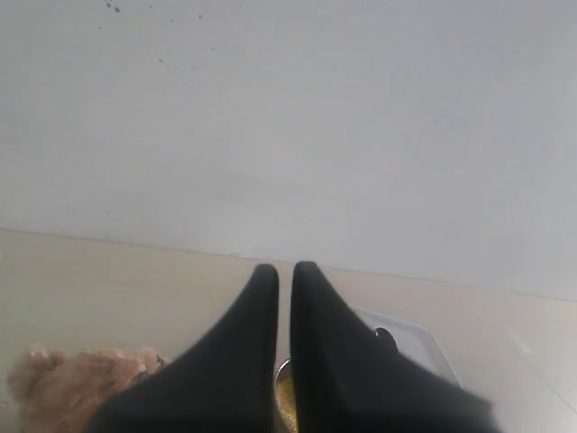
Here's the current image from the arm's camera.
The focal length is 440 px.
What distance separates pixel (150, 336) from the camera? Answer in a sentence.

Its depth is about 54.9 centimetres.

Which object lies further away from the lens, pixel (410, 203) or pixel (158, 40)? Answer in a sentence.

Pixel (410, 203) sits farther back.

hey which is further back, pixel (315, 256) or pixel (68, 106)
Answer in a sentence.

The farther one is pixel (315, 256).

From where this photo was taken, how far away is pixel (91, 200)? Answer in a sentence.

That's 63.6 centimetres.

